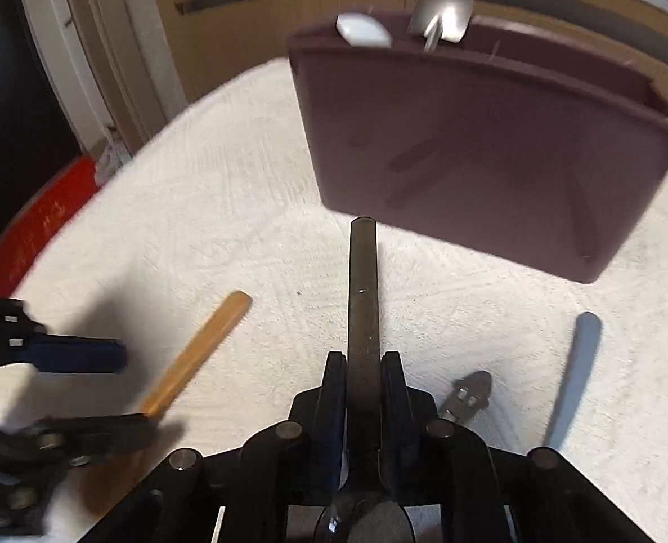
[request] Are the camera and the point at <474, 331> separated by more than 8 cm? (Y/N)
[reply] Y.
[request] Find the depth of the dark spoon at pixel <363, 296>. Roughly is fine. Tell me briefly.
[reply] About 16 cm from the camera.
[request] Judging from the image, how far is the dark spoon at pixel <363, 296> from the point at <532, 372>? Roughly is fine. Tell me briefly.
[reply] About 9 cm apart.
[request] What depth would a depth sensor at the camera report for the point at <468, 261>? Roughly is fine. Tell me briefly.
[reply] Looks like 17 cm.
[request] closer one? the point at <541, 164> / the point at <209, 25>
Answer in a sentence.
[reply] The point at <541, 164> is in front.
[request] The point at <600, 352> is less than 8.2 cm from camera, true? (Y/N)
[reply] N.
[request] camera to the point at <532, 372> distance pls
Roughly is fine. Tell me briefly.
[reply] Estimated at 13 cm.
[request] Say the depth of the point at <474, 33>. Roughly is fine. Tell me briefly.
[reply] About 15 cm from the camera.
